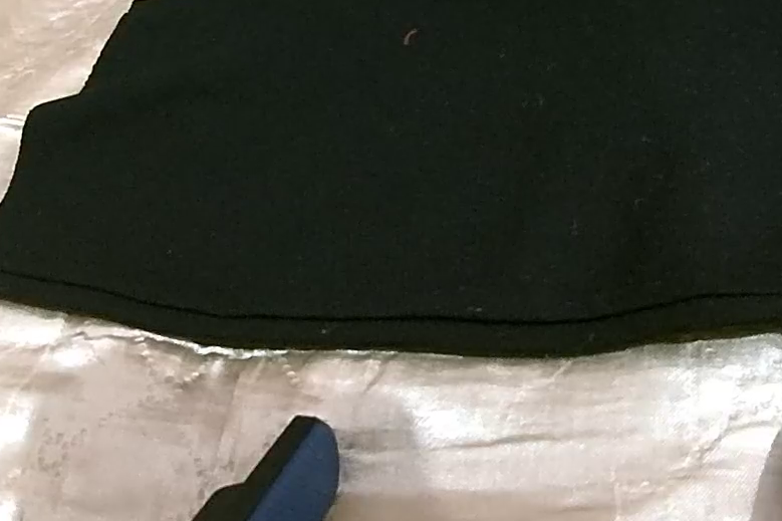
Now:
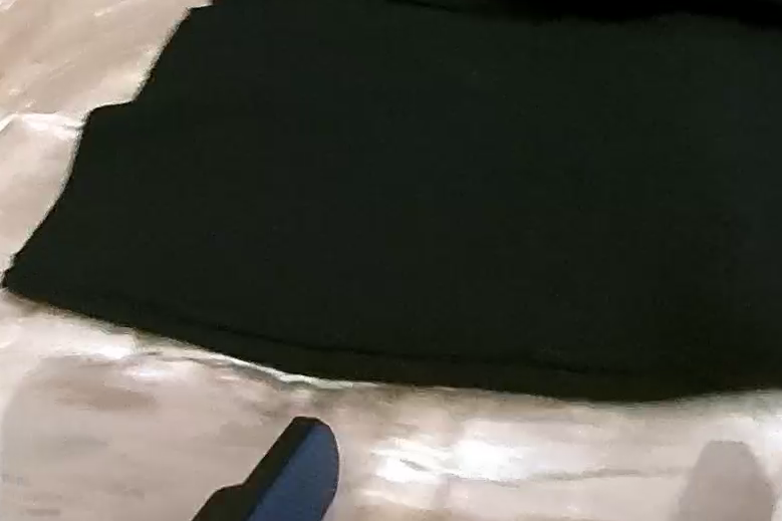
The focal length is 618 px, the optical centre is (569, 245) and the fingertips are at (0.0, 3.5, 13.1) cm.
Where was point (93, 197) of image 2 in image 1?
[35, 190]
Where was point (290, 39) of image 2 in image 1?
[230, 18]
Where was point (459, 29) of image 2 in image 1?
out of view
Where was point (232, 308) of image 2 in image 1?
[157, 284]
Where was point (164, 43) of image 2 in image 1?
[108, 36]
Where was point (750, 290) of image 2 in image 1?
[710, 229]
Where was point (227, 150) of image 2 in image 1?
[160, 130]
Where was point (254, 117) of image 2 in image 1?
[188, 97]
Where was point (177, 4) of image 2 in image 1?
out of view
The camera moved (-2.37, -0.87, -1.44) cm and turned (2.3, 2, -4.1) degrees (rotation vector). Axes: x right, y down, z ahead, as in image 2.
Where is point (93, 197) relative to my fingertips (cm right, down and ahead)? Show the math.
Match in image 1: (35, 190)
Lens distortion: too large to triangulate
Estimated depth ≈ 15.0 cm
Right of the camera ≈ -14.8 cm
Down from the camera ≈ -1.5 cm
Offset = (right, down, depth) − fingertips = (-14.8, -1.5, 15.0) − (0.0, 3.5, 13.1) = (-14.8, -5.0, 1.9) cm
Between the fingers? no
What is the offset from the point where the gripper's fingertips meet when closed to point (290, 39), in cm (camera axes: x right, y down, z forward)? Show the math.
Match in image 1: (230, 18)
Lens distortion: too large to triangulate
Estimated depth ≈ 21.3 cm
Right of the camera ≈ -10.8 cm
Down from the camera ≈ -8.0 cm
Offset = (right, down, depth) − fingertips = (-10.8, -8.0, 21.3) − (0.0, 3.5, 13.1) = (-10.8, -11.5, 8.2) cm
Between the fingers? no
